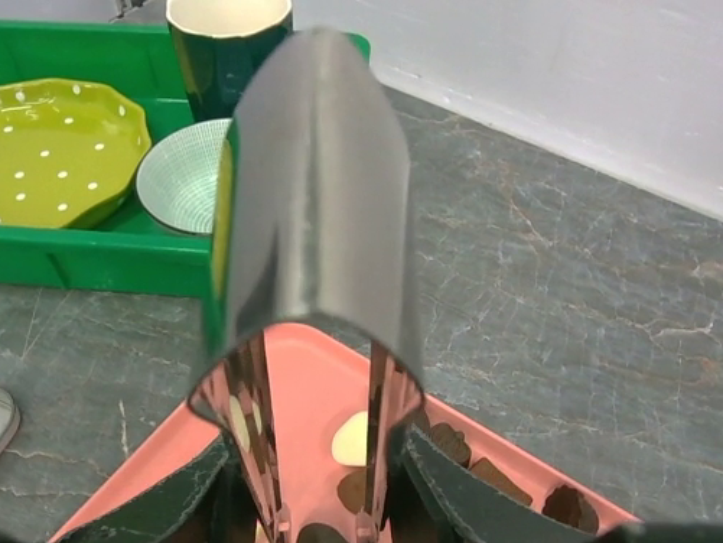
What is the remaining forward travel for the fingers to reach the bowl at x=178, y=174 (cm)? 26.2cm
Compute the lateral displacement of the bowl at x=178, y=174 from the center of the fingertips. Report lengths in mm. 101mm left
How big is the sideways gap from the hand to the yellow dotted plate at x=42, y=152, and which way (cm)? 22.8cm left
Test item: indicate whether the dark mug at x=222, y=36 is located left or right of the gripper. left
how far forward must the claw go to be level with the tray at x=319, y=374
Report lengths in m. 0.129m
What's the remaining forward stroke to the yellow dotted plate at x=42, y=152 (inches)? 13.1in
